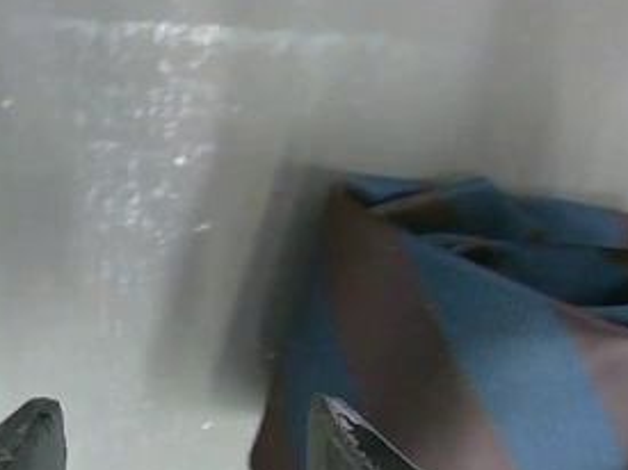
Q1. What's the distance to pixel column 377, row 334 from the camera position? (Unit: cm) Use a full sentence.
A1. Looking through the camera, pixel column 377, row 334 is about 18.9 cm away.

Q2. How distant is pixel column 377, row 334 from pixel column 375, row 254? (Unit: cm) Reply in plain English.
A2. Straight-line distance, pixel column 375, row 254 to pixel column 377, row 334: 1.7 cm.

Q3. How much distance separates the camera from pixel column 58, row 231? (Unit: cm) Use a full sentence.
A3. Measured from the camera, pixel column 58, row 231 is 18.0 cm away.

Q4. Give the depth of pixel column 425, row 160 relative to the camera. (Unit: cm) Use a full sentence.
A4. The camera depth at pixel column 425, row 160 is 22.1 cm.

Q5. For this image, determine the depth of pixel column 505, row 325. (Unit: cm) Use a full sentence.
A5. The picture puts pixel column 505, row 325 at a depth of 17.9 cm.

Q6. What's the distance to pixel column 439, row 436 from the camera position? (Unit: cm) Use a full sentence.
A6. The camera is separated from pixel column 439, row 436 by 18.3 cm.

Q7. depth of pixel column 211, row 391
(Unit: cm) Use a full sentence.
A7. The distance from the camera to pixel column 211, row 391 is 21.2 cm.

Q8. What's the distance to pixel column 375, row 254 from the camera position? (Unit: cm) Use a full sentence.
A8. The camera depth at pixel column 375, row 254 is 19.0 cm.

